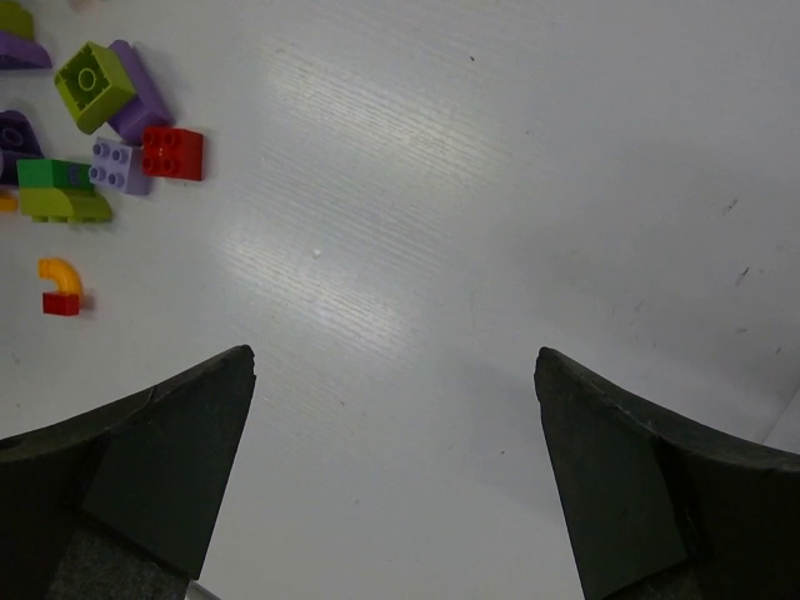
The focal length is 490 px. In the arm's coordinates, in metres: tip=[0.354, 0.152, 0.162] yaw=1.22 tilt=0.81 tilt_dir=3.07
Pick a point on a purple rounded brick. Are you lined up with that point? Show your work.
Purple rounded brick: pixel (145, 111)
Going straight down, the gripper lands at: (473, 304)
Gap right in the picture ≈ -0.209 m
Gap up in the picture ≈ 0.120 m
Picture right, in the arm's axes = (cos(yaw), sin(yaw)) = (cos(1.22), sin(1.22)) = (0.344, 0.939)
Picture up, in the arm's axes = (-sin(yaw), cos(yaw)) = (-0.939, 0.344)
Move = gap right × picture right + gap up × picture up = -0.209 × (0.344, 0.939) + 0.120 × (-0.939, 0.344) = (-0.185, -0.155) m
Target = tip + move = (0.354, 0.152) + (-0.185, -0.155) = (0.169, -0.003) m
Length of the move = √((-0.185)² + (-0.155)²) = 0.241 m
Lined up (within 0.02 m)? 0.241 ≥ 0.02, so no
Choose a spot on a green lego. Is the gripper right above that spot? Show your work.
Green lego: pixel (93, 84)
Going straight down, the gripper lands at: (473, 304)
Gap right in the picture ≈ -0.228 m
Gap up in the picture ≈ 0.133 m
Picture right, in the arm's axes = (cos(yaw), sin(yaw)) = (cos(1.22), sin(1.22)) = (0.344, 0.939)
Picture up, in the arm's axes = (-sin(yaw), cos(yaw)) = (-0.939, 0.344)
Move = gap right × picture right + gap up × picture up = -0.228 × (0.344, 0.939) + 0.133 × (-0.939, 0.344) = (-0.203, -0.168) m
Target = tip + move = (0.354, 0.152) + (-0.203, -0.168) = (0.151, -0.016) m
Length of the move = √((-0.203)² + (-0.168)²) = 0.264 m
Lined up (within 0.02 m)? 0.264 ≥ 0.02, so no
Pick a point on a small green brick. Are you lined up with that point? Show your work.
Small green brick: pixel (38, 171)
Going straight down, the gripper lands at: (473, 304)
Gap right in the picture ≈ -0.291 m
Gap up in the picture ≈ 0.085 m
Picture right, in the arm's axes = (cos(yaw), sin(yaw)) = (cos(1.22), sin(1.22)) = (0.344, 0.939)
Picture up, in the arm's axes = (-sin(yaw), cos(yaw)) = (-0.939, 0.344)
Move = gap right × picture right + gap up × picture up = -0.291 × (0.344, 0.939) + 0.085 × (-0.939, 0.344) = (-0.180, -0.244) m
Target = tip + move = (0.354, 0.152) + (-0.180, -0.244) = (0.174, -0.092) m
Length of the move = √((-0.180)² + (-0.244)²) = 0.303 m
Lined up (within 0.02 m)? 0.303 ≥ 0.02, so no
